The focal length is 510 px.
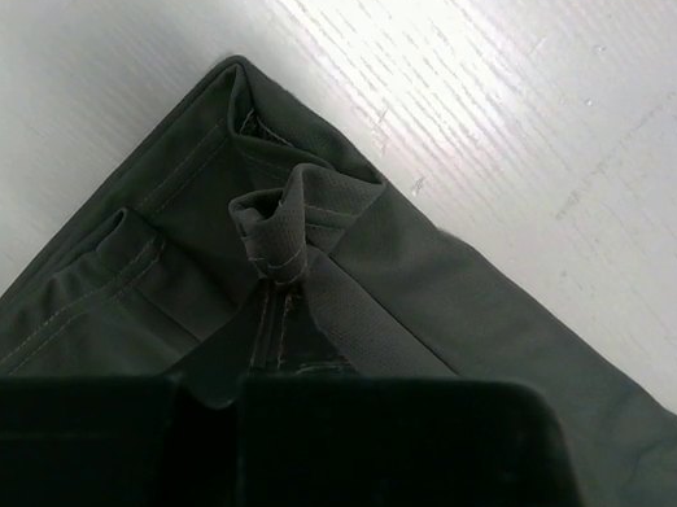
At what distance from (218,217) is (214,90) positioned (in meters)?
0.048

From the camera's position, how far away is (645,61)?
0.199m

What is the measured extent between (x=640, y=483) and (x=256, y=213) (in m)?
0.239

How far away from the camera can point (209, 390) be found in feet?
0.233

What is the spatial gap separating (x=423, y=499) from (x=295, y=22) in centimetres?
17.9

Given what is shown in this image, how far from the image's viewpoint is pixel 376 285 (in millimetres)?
211

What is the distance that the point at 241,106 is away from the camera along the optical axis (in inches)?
7.25

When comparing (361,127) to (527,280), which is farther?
(527,280)

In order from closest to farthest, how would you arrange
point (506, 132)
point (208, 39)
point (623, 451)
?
point (208, 39)
point (506, 132)
point (623, 451)

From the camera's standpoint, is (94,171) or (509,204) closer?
(94,171)

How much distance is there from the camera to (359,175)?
196mm

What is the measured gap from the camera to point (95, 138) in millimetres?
187

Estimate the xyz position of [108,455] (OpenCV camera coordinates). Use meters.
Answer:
(-0.015, 0.013, 0.031)

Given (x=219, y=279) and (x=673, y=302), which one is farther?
(x=673, y=302)

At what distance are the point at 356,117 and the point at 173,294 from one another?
0.333 ft

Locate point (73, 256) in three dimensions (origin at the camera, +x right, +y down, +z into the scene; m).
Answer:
(-0.106, 0.001, 0.196)

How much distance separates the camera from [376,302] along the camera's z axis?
0.696 ft

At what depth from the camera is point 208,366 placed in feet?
0.275

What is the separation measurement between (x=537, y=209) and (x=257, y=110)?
0.122 m

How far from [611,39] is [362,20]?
0.094 metres

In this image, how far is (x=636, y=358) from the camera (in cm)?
25.3

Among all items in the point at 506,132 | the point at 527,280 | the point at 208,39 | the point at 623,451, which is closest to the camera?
the point at 208,39

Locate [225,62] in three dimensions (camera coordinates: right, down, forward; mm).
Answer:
(-41, -70, 181)
